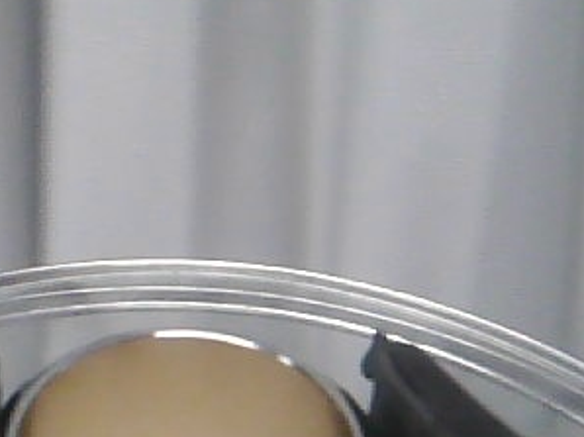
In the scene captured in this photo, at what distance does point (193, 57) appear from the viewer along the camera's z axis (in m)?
0.47

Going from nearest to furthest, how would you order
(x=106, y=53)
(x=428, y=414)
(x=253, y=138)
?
1. (x=428, y=414)
2. (x=106, y=53)
3. (x=253, y=138)

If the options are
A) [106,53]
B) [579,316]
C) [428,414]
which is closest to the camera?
[428,414]

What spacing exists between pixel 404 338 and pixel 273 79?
26.8 centimetres

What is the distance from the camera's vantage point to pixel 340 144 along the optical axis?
1.775 ft

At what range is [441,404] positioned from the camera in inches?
3.81

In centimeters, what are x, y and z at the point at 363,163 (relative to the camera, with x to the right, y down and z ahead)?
(3.9, -3.0, 53.8)

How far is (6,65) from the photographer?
0.47 metres

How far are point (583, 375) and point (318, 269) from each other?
1.065 ft

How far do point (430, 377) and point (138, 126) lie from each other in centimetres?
39.5

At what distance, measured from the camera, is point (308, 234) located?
1.851 feet

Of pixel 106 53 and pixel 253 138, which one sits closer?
pixel 106 53

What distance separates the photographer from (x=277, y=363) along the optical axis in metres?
0.11

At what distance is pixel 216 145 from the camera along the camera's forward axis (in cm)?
49.9

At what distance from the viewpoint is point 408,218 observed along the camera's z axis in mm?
544

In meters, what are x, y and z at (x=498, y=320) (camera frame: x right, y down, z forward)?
(0.117, 0.058, 0.574)

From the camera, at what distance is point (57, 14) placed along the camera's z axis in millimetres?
461

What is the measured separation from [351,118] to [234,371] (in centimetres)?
43.5

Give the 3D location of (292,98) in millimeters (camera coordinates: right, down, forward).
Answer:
(1, -65, 527)

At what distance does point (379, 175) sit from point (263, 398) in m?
0.44

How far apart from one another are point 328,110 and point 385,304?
273 millimetres

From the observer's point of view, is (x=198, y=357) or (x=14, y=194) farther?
(x=14, y=194)

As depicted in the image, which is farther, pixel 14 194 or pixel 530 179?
pixel 530 179
